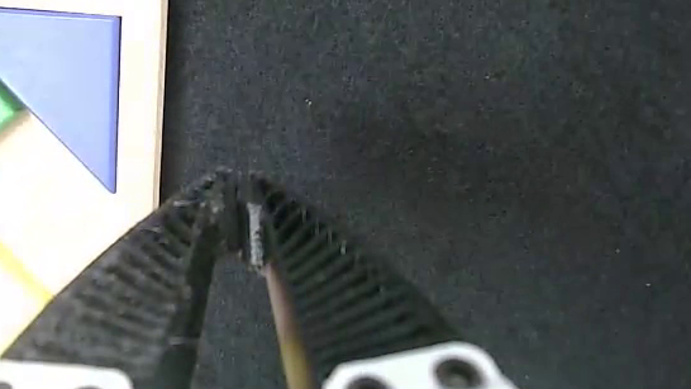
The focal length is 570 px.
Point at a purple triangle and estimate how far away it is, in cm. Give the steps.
Location: (60, 66)
Edges: (20, 102), (107, 15)
Apparent size = sqrt((107 - 20)^2 + (102 - 15)^2) = 123 px
Physical size: about 3.2 cm
Depth = focal length * physical size / apparent size = 570 * 3.2 / 123 = 14.8 cm
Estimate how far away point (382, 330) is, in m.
0.087
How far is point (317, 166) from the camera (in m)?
0.164
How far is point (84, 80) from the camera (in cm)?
14.8
